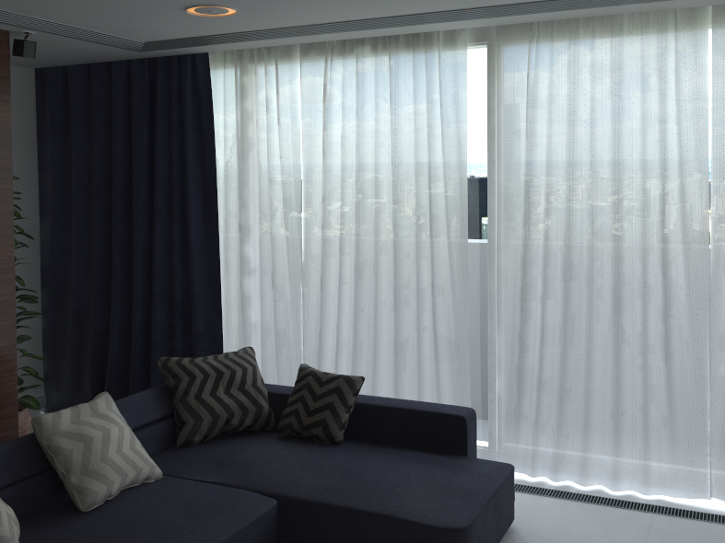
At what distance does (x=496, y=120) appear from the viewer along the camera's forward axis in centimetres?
469

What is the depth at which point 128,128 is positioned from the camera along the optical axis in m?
5.67

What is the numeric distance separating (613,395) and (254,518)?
2.07m

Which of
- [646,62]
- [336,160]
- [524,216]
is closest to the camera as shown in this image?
[646,62]

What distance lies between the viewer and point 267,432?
4.57 meters

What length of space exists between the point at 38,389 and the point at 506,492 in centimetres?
384

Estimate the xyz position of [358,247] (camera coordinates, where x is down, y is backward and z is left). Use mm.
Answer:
(-152, -5018, 23)

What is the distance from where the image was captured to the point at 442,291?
16.0ft

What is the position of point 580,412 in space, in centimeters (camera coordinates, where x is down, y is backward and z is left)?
(77, -455, -120)

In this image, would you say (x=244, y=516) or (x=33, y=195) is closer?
(x=244, y=516)

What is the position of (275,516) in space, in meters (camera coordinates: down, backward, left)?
(1.07, -3.64, 0.38)

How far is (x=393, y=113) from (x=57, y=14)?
1.94 m

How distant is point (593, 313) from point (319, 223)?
5.86ft

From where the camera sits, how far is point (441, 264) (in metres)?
4.86

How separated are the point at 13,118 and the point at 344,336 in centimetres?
291

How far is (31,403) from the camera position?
515 centimetres

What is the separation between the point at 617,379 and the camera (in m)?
4.40

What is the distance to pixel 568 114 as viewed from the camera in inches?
171

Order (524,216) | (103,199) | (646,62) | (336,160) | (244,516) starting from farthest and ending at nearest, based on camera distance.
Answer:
(103,199) → (336,160) → (524,216) → (646,62) → (244,516)

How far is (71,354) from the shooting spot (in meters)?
6.04

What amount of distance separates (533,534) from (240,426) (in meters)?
1.59

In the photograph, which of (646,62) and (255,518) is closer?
(255,518)

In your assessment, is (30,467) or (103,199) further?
(103,199)
